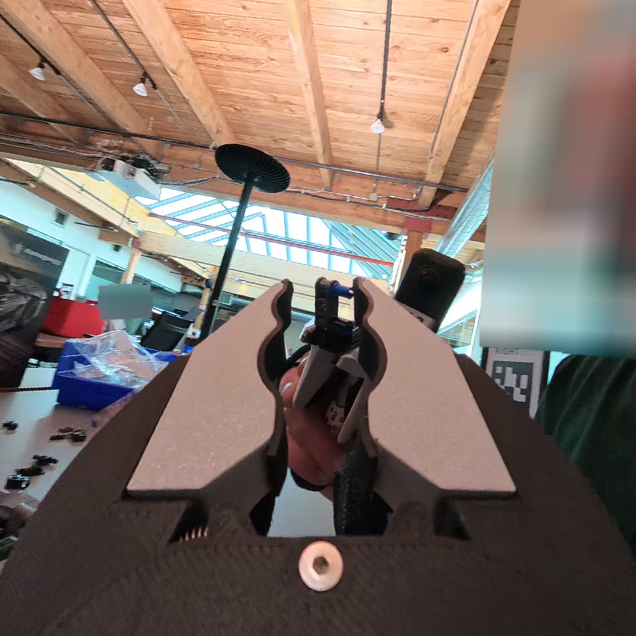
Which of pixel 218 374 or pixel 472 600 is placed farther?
pixel 218 374

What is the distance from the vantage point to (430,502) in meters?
0.062

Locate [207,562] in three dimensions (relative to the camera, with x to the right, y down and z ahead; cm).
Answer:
(-1.5, 3.4, 4.9)

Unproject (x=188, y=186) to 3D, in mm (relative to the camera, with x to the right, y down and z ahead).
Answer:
(-1799, -1815, 4988)

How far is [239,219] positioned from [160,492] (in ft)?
6.374

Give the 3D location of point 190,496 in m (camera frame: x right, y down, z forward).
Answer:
(-0.022, 0.031, 0.062)

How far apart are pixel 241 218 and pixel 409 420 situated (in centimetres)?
193.9

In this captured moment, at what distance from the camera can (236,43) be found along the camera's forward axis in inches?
121.14

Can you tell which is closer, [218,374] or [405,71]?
[218,374]

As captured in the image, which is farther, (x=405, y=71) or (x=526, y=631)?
(x=405, y=71)

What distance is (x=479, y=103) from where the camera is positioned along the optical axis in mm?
3043

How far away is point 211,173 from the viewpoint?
496.4 centimetres

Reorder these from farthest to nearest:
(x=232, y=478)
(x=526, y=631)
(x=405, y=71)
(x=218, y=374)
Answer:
1. (x=405, y=71)
2. (x=218, y=374)
3. (x=232, y=478)
4. (x=526, y=631)

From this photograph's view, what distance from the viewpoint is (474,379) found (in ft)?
0.279

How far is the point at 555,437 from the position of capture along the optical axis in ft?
1.168

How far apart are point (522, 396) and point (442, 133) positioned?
2.826 metres

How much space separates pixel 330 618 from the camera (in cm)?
4.4

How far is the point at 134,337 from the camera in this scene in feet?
9.939

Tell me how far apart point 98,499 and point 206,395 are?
27 millimetres

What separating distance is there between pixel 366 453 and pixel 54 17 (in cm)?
486.0

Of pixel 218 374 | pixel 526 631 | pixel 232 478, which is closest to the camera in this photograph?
pixel 526 631

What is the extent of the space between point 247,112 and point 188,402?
4.536 meters

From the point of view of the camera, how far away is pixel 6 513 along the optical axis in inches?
7.99
